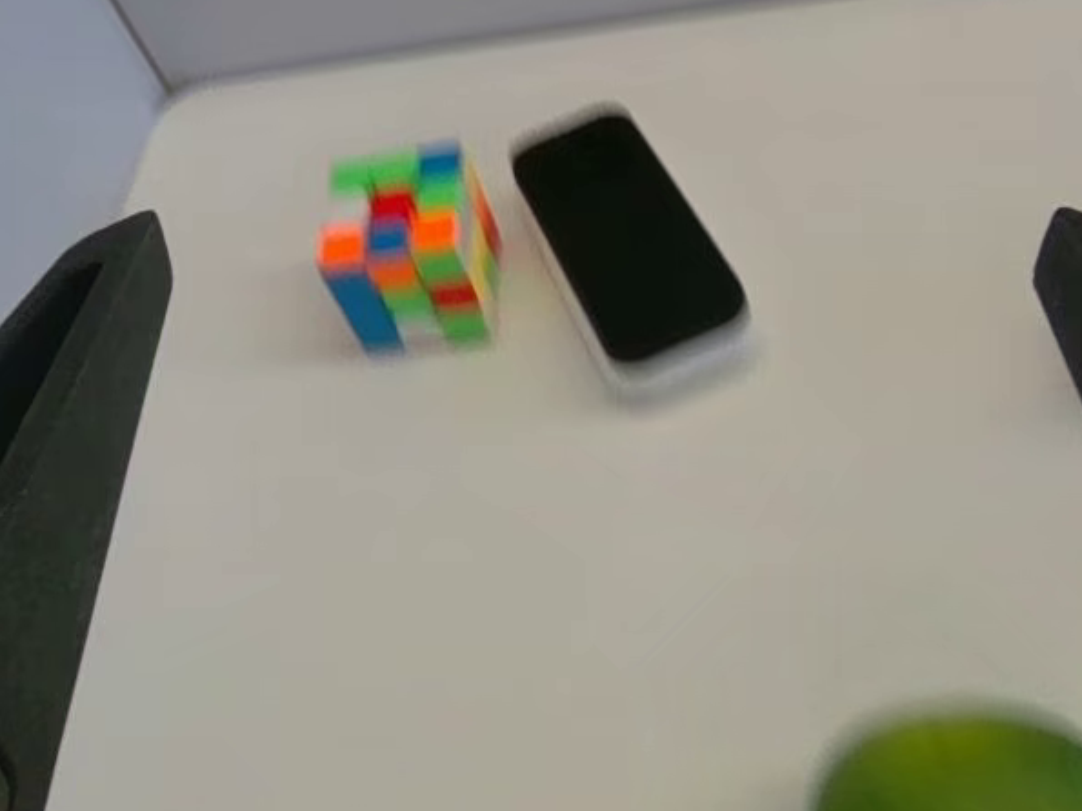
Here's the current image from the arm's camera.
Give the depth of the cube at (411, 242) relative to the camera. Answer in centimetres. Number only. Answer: 44.4
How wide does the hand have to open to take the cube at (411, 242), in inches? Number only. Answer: 3.0
